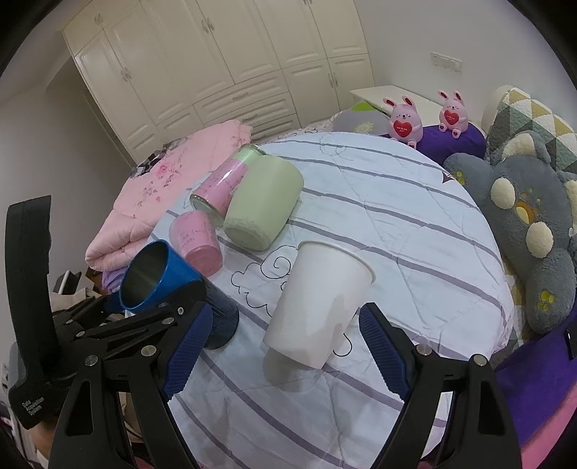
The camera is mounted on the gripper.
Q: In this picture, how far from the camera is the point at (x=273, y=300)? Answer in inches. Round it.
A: 9 in
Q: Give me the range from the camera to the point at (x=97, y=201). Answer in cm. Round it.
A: 209 cm
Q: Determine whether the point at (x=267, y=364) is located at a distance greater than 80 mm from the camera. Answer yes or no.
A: Yes
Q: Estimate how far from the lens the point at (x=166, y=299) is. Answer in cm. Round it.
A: 13 cm
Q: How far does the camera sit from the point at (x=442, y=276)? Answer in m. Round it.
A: 0.18 m
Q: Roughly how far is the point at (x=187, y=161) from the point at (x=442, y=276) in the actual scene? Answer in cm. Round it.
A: 115 cm
